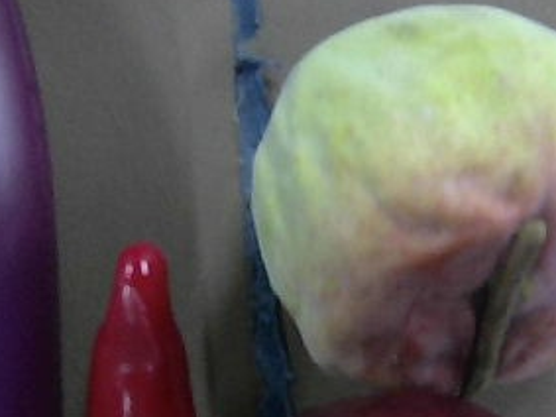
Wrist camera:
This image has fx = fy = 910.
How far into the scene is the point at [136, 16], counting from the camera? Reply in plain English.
Around 23.1 cm.
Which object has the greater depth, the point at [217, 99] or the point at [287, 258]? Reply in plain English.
I'd go with the point at [217, 99].
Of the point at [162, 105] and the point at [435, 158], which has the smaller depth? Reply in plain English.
The point at [435, 158], it seems.
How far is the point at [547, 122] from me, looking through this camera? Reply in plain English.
Estimated at 15.7 cm.
